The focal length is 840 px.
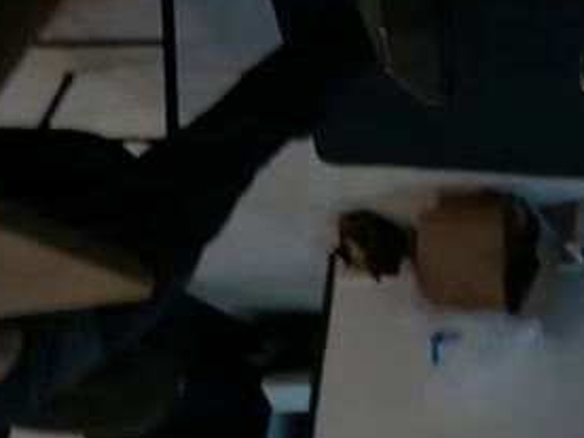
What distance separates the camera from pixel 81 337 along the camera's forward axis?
1.211 metres

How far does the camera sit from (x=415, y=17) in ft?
0.273

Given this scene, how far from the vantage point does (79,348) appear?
3.974 feet

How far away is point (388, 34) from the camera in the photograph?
0.284ft

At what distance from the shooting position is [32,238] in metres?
0.566
